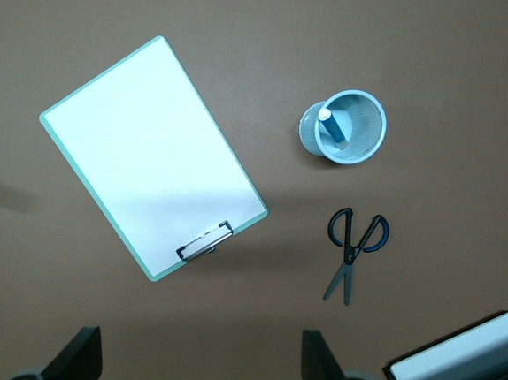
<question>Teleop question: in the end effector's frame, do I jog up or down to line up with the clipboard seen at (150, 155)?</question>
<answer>up</answer>
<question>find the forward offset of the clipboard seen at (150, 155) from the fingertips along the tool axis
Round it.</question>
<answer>15 in</answer>
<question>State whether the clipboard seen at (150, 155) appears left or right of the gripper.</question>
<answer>left</answer>
